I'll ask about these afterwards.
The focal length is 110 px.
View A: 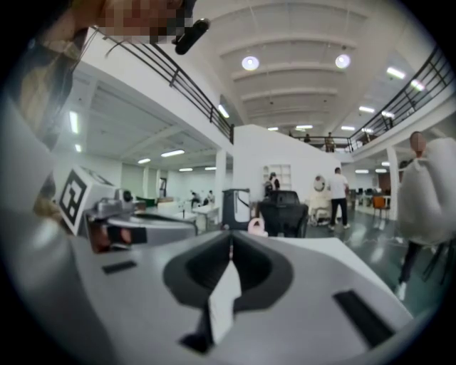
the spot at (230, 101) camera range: 4.19 metres
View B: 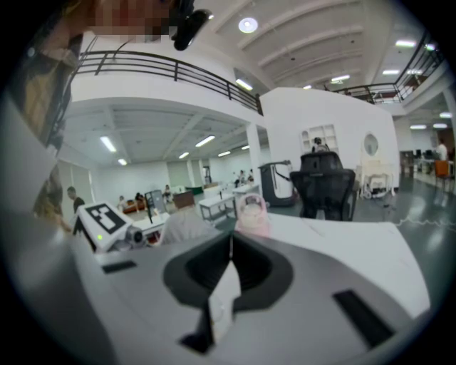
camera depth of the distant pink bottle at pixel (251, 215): 0.30 metres
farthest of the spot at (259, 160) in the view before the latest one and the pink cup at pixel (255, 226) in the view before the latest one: the spot at (259, 160) in the view before the latest one
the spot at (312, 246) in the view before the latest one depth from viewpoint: 0.49 metres
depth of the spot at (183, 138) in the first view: 3.05 metres
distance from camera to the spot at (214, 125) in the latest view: 3.29 metres
